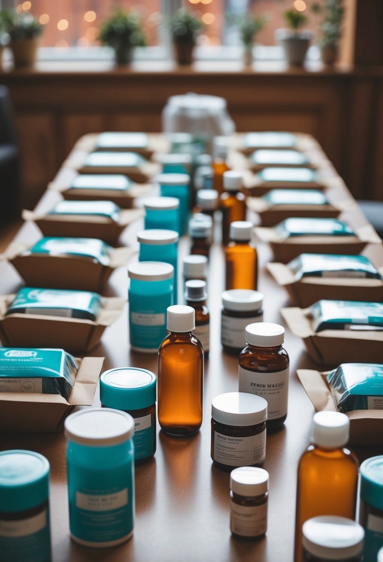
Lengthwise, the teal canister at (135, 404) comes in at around 8.5 centimeters.
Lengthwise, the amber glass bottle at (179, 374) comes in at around 12.7 centimeters.
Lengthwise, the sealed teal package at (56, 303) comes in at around 10.4 centimeters.
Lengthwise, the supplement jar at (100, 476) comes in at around 11.2 centimeters.
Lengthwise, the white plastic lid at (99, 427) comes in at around 5.5 centimeters.
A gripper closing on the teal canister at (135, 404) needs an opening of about 4.6 centimeters.
